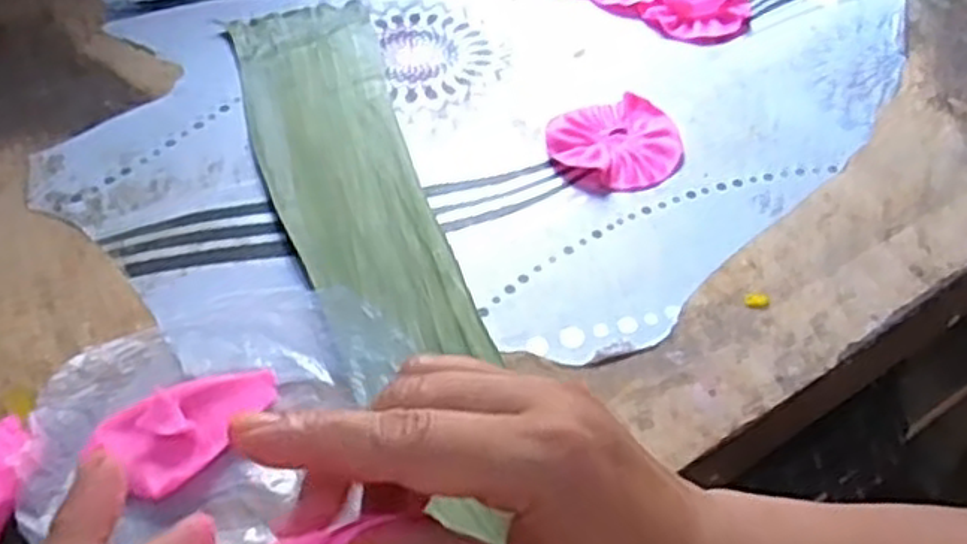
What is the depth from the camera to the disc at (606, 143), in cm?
50.6
